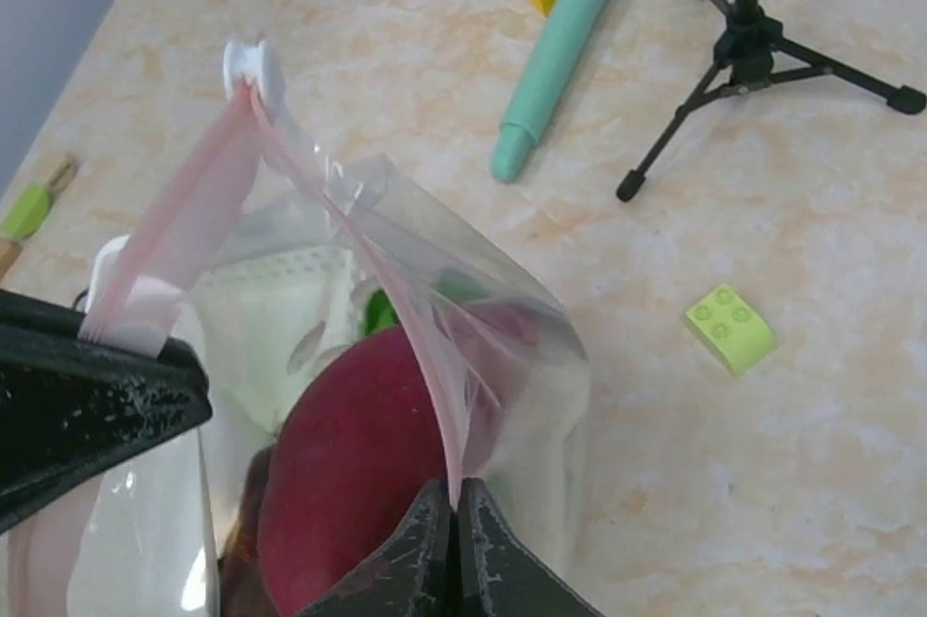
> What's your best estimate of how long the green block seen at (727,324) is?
Roughly 0.050 m.
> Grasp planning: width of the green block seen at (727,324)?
Roughly 0.035 m.
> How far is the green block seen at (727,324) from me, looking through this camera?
Roughly 0.437 m.
